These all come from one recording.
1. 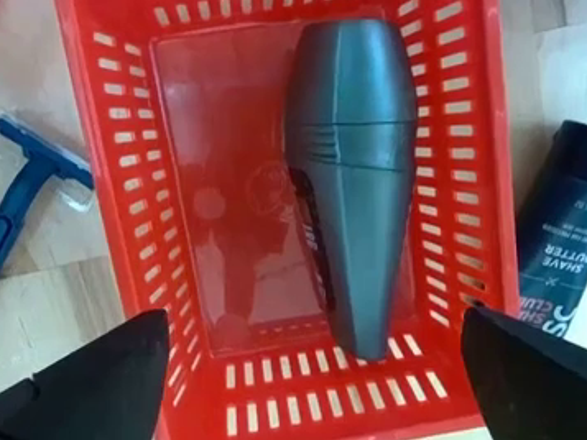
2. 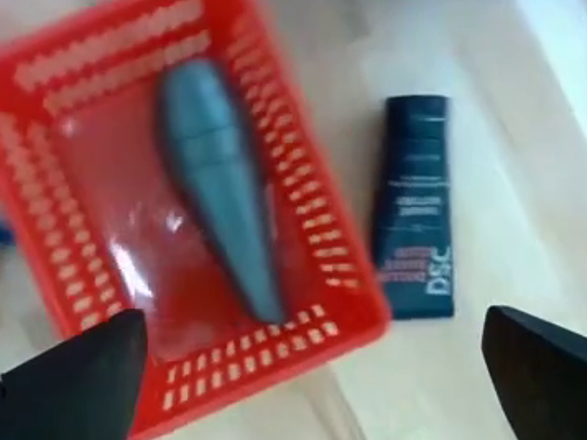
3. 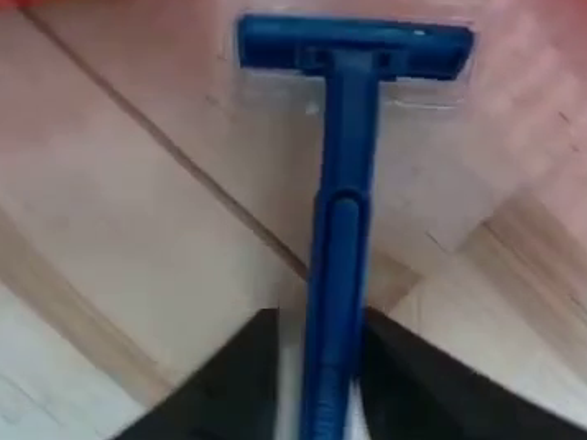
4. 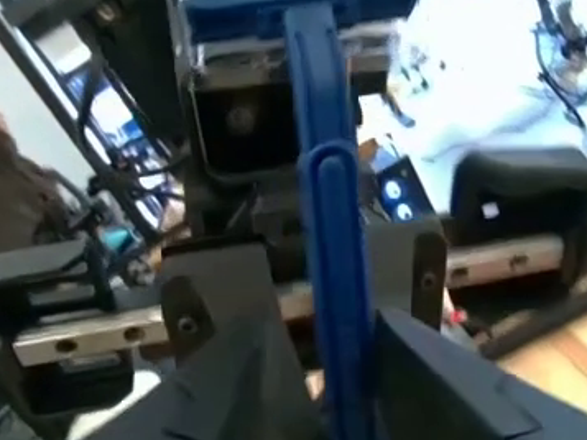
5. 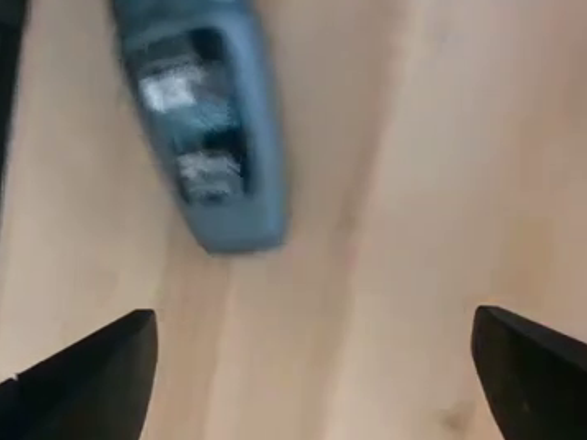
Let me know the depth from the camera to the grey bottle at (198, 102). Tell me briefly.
It's about 16.0 centimetres away.
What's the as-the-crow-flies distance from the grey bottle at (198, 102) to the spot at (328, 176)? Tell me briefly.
5.1 centimetres or so.
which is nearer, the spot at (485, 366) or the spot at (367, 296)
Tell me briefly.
Should be the spot at (485, 366).
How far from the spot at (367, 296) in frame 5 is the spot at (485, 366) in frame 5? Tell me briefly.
Close to 7.8 centimetres.
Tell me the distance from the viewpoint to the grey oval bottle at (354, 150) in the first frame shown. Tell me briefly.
About 15.7 centimetres from the camera.
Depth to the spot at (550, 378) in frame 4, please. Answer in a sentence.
The camera is 53.3 centimetres from the spot at (550, 378) in frame 4.
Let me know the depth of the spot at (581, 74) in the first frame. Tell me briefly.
It's about 20.8 centimetres away.
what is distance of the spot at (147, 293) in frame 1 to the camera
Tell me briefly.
Looks like 15.8 centimetres.
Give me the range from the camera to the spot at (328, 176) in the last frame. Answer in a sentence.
The spot at (328, 176) in the last frame sits about 18.4 centimetres away.
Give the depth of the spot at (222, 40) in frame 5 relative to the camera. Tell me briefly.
Close to 15.6 centimetres.
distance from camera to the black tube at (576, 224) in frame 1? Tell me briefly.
That's 19.3 centimetres.
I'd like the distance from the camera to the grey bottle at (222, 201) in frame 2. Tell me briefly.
The depth is 20.4 centimetres.
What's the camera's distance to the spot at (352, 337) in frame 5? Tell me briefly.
The spot at (352, 337) in frame 5 sits about 18.1 centimetres away.
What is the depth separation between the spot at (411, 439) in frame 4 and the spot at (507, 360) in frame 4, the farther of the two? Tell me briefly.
That's about 49.6 centimetres.
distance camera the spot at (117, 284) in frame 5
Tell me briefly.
Estimated at 19.3 centimetres.
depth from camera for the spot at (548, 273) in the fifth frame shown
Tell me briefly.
Somewhere near 17.5 centimetres.
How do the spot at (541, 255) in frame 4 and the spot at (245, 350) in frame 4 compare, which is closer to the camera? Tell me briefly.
The spot at (245, 350) in frame 4 is nearer.
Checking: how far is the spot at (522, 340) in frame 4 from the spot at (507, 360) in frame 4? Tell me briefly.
Just about 2.7 centimetres.
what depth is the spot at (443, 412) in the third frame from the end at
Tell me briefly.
6.5 centimetres or so.
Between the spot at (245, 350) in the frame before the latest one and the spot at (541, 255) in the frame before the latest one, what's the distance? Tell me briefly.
Roughly 13.7 centimetres in a straight line.
